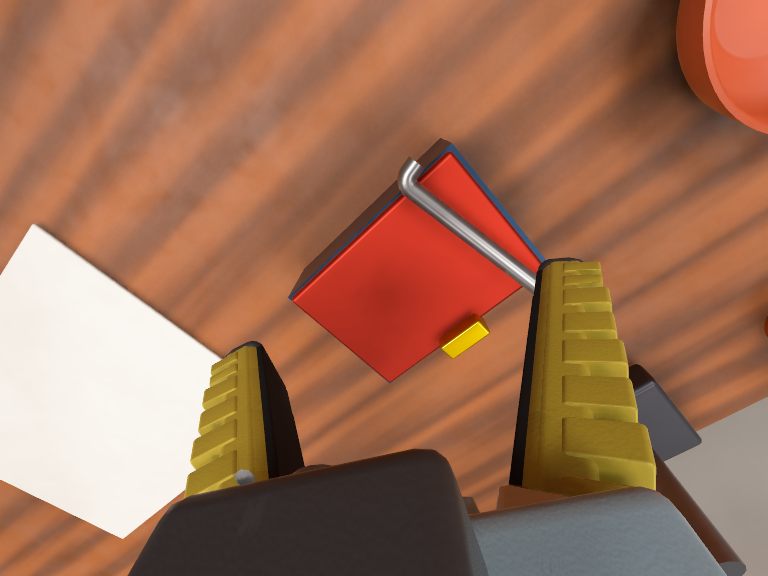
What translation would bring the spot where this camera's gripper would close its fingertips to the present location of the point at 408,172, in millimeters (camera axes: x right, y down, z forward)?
(6, -75, 35)

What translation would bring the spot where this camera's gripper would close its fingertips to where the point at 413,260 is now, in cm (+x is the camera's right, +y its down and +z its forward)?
(1.2, -3.5, 7.6)

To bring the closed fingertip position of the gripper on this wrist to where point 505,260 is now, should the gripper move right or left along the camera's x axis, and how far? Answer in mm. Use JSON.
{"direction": "right", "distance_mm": 60}

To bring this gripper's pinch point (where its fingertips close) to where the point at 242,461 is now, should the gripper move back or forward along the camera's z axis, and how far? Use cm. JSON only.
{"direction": "back", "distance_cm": 5.6}

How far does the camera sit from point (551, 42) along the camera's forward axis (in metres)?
0.216

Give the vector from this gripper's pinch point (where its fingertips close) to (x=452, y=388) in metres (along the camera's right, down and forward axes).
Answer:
(0.058, 0.077, 0.193)

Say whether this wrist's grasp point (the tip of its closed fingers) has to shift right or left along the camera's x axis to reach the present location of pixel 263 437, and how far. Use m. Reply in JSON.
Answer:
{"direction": "left", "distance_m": 0.038}

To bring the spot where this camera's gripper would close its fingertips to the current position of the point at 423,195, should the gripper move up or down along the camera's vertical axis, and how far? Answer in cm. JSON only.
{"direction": "up", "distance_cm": 6.5}

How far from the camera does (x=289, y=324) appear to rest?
306 millimetres

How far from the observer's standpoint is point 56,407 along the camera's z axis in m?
0.347

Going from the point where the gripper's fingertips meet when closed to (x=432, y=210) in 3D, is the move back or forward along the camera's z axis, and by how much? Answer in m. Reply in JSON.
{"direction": "forward", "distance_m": 0.043}

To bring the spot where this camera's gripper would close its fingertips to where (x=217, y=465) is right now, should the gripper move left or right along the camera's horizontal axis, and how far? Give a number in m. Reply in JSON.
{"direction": "left", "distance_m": 0.047}

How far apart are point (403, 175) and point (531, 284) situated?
0.311 ft

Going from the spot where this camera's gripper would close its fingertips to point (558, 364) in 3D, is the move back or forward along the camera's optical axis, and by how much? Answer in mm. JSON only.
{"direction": "back", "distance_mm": 61}

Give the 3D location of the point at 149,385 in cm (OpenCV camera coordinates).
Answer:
(-22.0, 9.1, 33.3)

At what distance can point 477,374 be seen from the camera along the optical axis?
32.6cm

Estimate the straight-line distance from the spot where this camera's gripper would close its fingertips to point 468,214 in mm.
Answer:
97

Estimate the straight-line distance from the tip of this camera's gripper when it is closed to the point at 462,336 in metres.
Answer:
0.100
